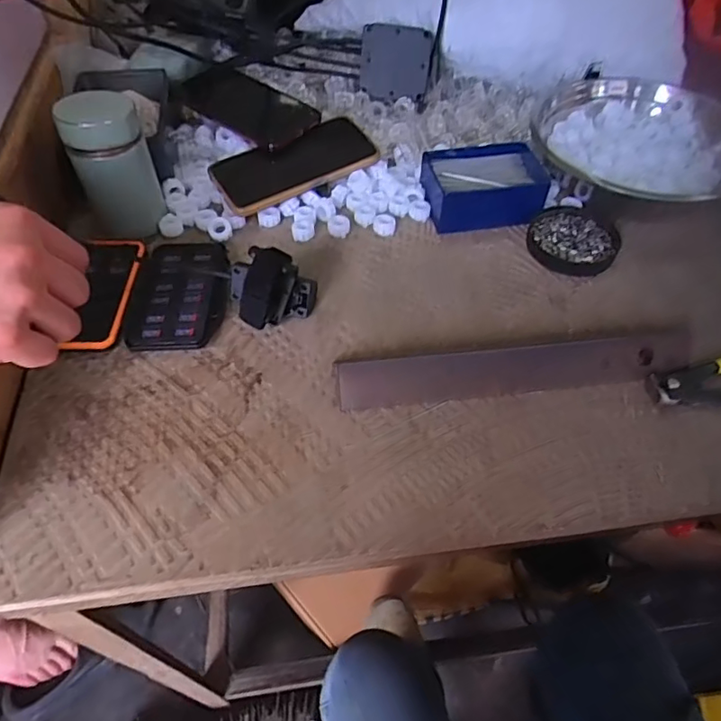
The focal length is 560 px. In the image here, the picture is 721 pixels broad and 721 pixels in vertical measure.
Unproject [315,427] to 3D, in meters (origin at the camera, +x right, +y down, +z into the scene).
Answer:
(-0.034, 0.050, 0.421)

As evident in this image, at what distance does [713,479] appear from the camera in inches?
15.55

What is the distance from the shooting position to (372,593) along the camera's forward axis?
94.0 centimetres

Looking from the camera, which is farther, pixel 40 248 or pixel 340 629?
pixel 340 629

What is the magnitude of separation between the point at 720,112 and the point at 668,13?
0.452ft

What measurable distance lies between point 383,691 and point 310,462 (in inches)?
9.36

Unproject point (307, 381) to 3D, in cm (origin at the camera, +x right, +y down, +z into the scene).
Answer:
(-4.2, 1.7, 44.9)

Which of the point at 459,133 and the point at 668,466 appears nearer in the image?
the point at 668,466

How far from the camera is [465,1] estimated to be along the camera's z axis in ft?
2.106

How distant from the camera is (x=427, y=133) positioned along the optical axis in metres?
0.635

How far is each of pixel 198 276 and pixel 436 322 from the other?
215 mm

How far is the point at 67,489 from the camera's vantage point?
39.1 centimetres

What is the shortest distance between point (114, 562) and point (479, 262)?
393 millimetres

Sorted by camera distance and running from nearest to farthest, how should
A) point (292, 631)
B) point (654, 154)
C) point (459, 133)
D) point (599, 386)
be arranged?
point (599, 386) < point (654, 154) < point (459, 133) < point (292, 631)

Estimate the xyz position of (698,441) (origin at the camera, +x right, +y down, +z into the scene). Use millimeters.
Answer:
(251, 60, 413)

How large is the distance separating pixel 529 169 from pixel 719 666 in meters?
1.221

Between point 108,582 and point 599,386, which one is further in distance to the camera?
point 599,386

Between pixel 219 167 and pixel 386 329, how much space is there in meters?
0.263

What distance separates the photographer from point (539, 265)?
539mm

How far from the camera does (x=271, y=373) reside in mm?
453

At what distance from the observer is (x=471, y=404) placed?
0.437m

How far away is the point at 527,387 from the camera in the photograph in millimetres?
445

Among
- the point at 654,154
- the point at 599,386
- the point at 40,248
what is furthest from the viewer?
the point at 654,154
